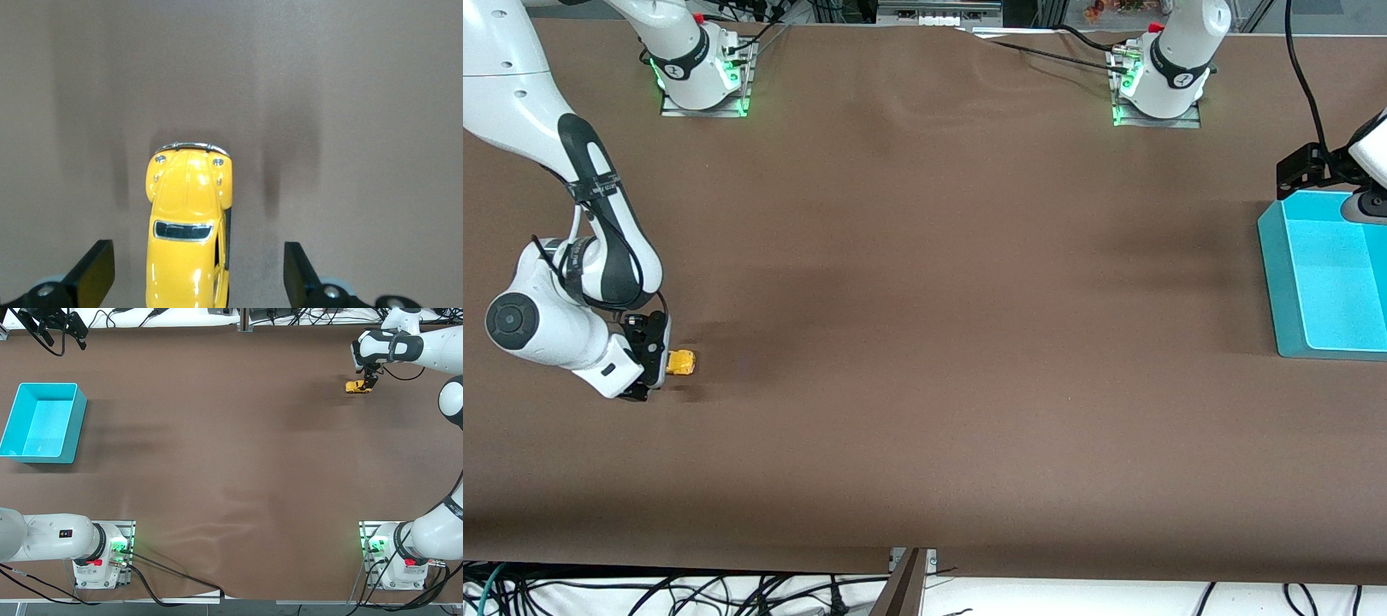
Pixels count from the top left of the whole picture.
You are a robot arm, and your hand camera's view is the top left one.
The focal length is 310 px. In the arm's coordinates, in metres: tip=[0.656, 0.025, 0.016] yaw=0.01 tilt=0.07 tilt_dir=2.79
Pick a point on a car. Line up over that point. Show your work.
Car: at (188, 232)
Where the gripper would land: (201, 249)
Offset right in the picture ~ -0.005 m
Offset up in the picture ~ 0.012 m
Picture right, in the arm's axes = (cos(yaw), sin(yaw)) = (cos(0.01), sin(0.01)) = (1.000, 0.010)
Picture up, in the arm's axes = (-sin(yaw), cos(yaw)) = (-0.010, 1.000)
Move = offset right * picture right + offset up * picture up = -0.005 * (1.000, 0.010) + 0.012 * (-0.010, 1.000) = (-0.005, 0.012) m
Target = tip + move = (0.656, 0.025) + (-0.005, 0.012) = (0.651, 0.037) m
Length of the move = sqrt((-0.005)**2 + 0.012**2) = 0.013 m
Already lined up (within 0.02 m)? 0.013 < 0.02, so yes
